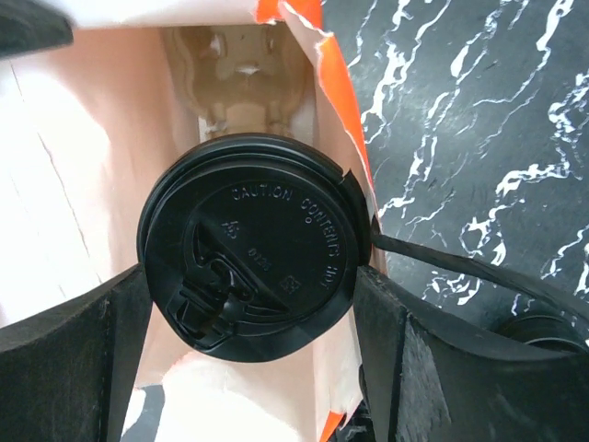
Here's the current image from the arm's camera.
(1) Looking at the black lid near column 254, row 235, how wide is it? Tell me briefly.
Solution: Measured across, the black lid near column 254, row 235 comes to 0.084 m.
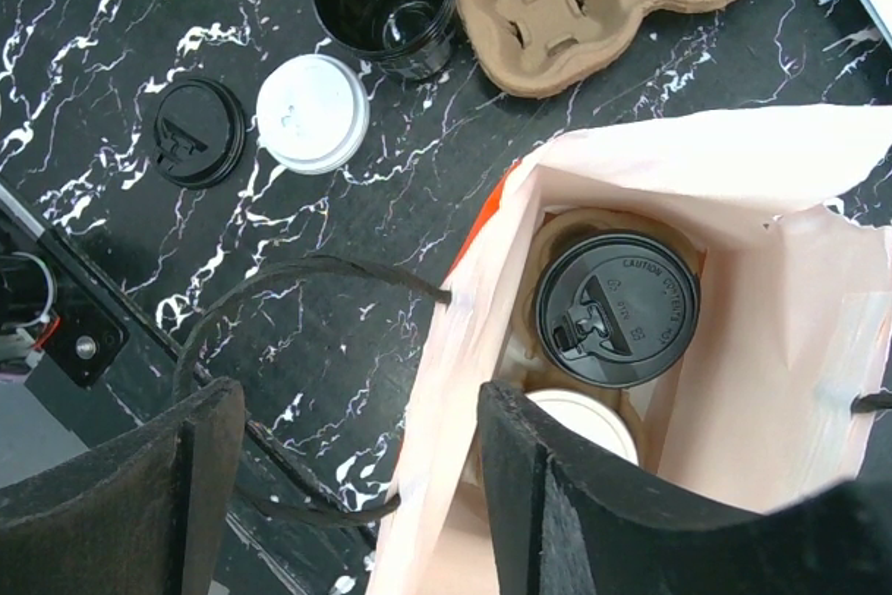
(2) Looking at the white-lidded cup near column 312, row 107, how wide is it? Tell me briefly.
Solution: Measured across, the white-lidded cup near column 312, row 107 comes to 0.087 m.
